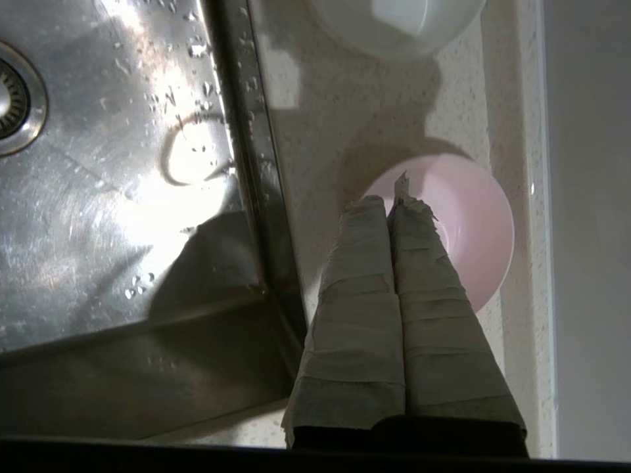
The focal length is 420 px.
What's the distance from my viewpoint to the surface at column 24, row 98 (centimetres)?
44.5 cm
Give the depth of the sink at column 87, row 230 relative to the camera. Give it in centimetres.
47.2 cm
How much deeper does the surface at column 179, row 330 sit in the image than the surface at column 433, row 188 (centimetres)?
17.0 cm
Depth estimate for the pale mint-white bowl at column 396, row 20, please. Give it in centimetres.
29.2 cm
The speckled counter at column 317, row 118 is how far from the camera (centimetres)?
29.1 cm
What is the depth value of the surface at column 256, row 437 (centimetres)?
31.8 cm
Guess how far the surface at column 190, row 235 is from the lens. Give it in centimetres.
48.8 cm
